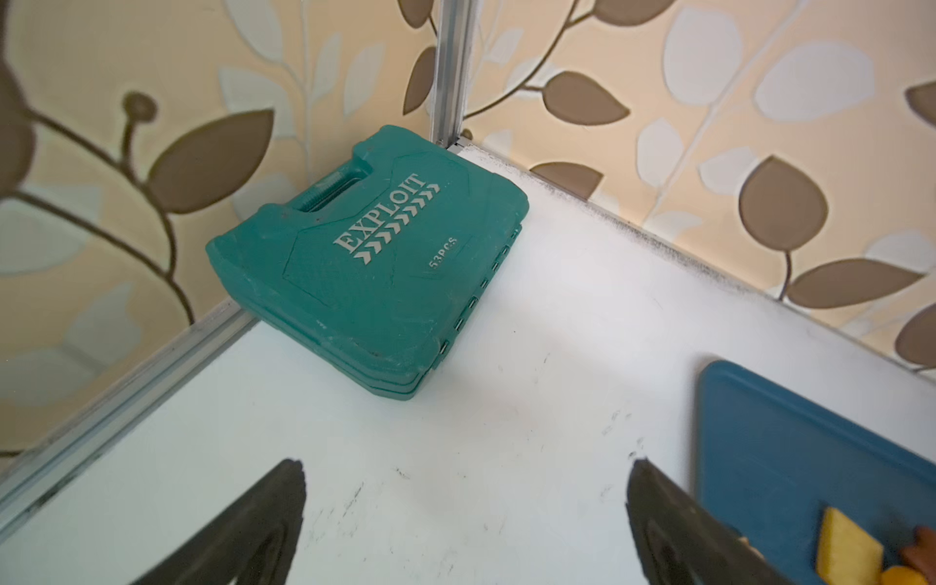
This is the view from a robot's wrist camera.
Give me the fingertip distance to the blue tray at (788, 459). 33.8 centimetres
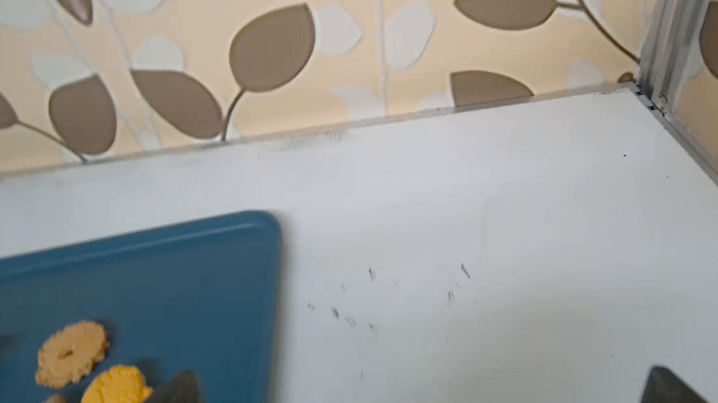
Give me the fingertip distance to the blue tray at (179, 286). 30.9 centimetres
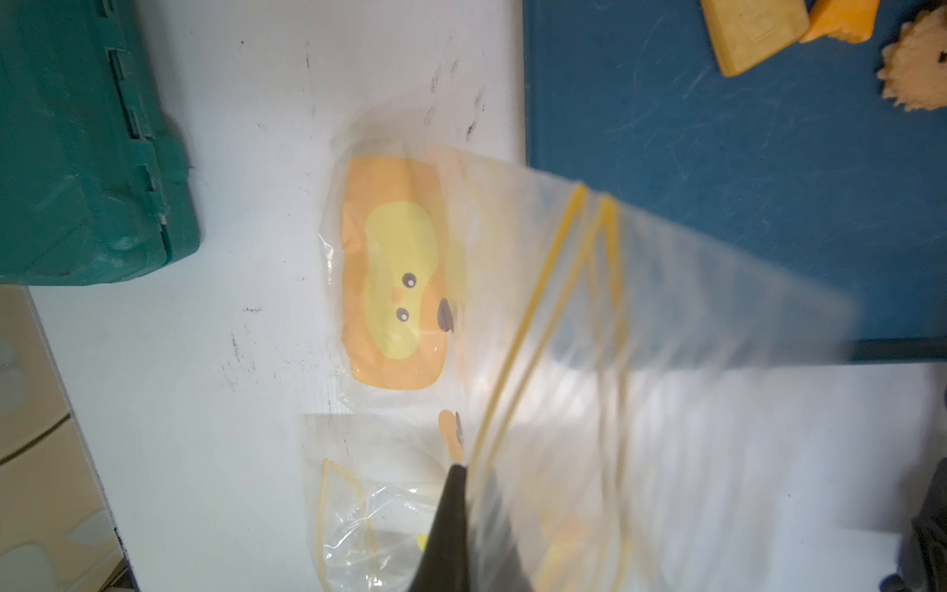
Give me the fingertip distance to the blue tray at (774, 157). 21.0 centimetres
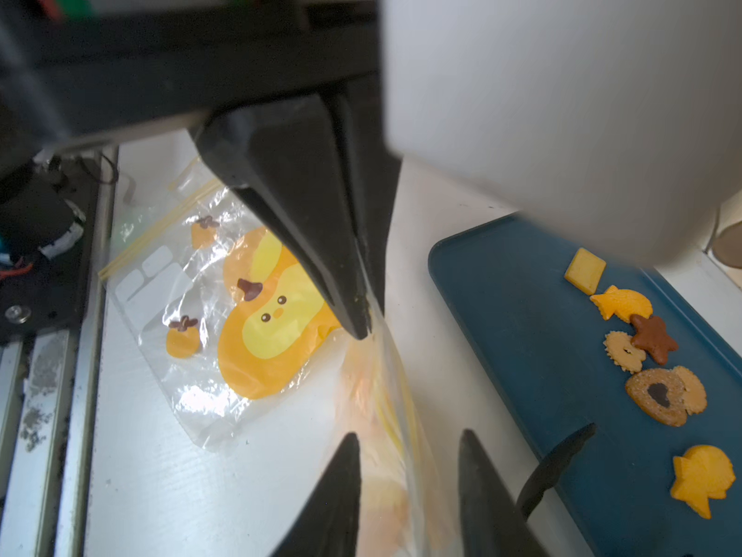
Give me the fingertip distance to the dark blue tray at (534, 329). 27.1 centimetres
